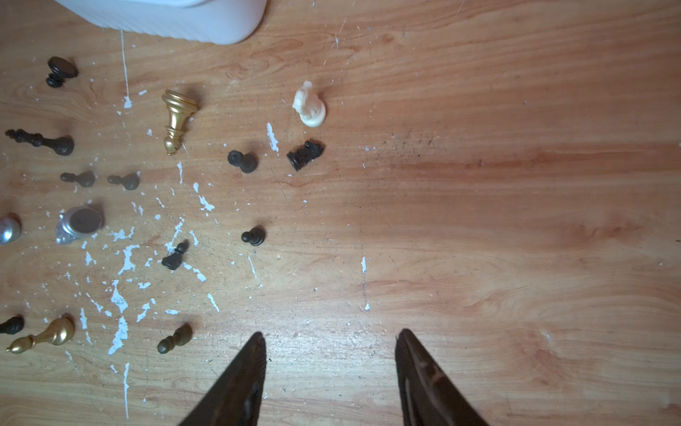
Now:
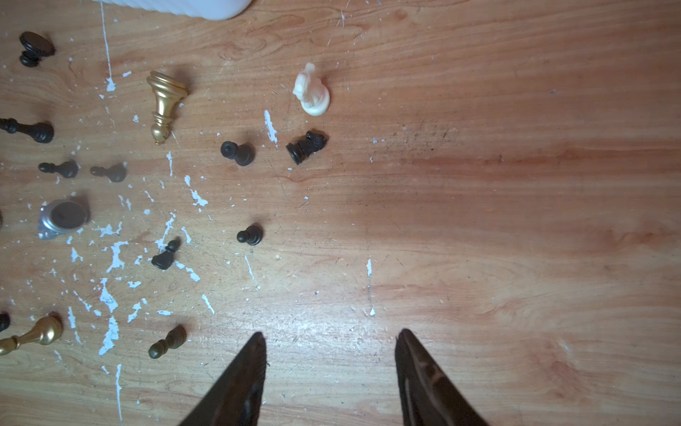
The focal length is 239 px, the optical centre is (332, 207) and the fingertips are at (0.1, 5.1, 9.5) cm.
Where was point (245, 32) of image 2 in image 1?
[250, 54]
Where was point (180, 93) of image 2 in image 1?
[191, 109]
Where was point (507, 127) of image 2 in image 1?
[485, 134]
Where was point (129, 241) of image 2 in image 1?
[140, 244]
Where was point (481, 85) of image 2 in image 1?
[461, 97]
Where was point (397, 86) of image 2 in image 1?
[386, 100]
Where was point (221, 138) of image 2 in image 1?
[228, 149]
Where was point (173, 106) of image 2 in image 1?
[184, 120]
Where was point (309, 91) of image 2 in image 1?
[307, 105]
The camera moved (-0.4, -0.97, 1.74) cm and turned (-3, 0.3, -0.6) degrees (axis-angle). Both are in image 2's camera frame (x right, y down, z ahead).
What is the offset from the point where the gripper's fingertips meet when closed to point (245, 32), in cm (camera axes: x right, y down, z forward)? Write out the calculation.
Match in image 1: (250, 54)
Lens distortion: small
With the camera's turn undone = (250, 54) rotated by (3, -0.3, 0.6) degrees = (247, 35)
Disparity in y = 35 − 32 = 3 px, too small to triangulate
Depth ≈ 21.5 cm
Right of the camera ≈ -7.9 cm
Down from the camera ≈ -14.7 cm
Offset = (right, down, depth) − fingertips = (-7.9, -14.7, 21.5) − (0.1, 5.1, 9.5) = (-8.0, -19.8, 12.0) cm
Is that point where the fingertips would close? no
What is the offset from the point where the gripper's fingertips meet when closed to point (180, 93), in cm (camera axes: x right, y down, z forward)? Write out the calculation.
Match in image 1: (191, 109)
Lens distortion: small
With the camera's turn undone = (191, 109) rotated by (3, -0.3, 0.6) degrees = (187, 92)
Disparity in x = 187 − 180 = 7 px, too small to triangulate
Depth ≈ 20.9 cm
Right of the camera ≈ -13.3 cm
Down from the camera ≈ -9.3 cm
Offset = (right, down, depth) − fingertips = (-13.3, -9.3, 20.9) − (0.1, 5.1, 9.5) = (-13.4, -14.4, 11.4) cm
Is that point where the fingertips would close? no
